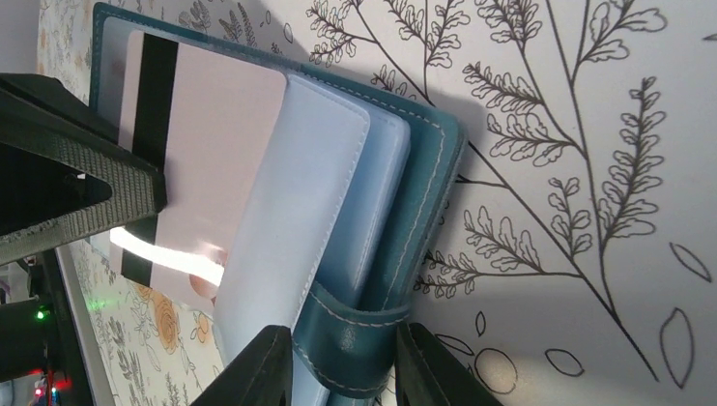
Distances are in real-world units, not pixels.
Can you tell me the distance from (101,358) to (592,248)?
33.2 cm

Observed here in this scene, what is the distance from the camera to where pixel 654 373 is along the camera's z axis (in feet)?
0.217

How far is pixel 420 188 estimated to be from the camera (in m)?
0.086

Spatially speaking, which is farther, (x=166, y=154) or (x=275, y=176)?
(x=166, y=154)

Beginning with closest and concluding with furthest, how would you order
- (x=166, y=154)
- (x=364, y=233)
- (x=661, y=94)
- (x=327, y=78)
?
(x=661, y=94) < (x=364, y=233) < (x=327, y=78) < (x=166, y=154)

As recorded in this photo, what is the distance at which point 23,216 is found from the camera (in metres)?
0.144

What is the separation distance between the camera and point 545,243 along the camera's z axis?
0.077 m

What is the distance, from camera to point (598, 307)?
7.1cm

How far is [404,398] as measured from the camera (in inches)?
3.53

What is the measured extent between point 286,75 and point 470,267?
0.067m

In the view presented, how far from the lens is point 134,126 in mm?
133

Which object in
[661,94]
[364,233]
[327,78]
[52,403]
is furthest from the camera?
[52,403]

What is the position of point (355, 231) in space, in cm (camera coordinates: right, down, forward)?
(-0.1, 0.6, 9.0)

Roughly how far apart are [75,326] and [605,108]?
1.298ft

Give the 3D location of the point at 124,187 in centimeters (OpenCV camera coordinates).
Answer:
(-7.5, -0.5, 12.9)

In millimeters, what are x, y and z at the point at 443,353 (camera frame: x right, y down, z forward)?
(15, 27, 76)

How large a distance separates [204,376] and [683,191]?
0.584 feet

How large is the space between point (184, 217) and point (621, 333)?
121mm

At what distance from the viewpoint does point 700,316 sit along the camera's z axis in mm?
62

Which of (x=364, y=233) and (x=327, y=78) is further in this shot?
(x=327, y=78)

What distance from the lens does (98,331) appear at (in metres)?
0.297

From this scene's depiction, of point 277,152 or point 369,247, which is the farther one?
point 277,152

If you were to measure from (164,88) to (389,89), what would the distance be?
73mm
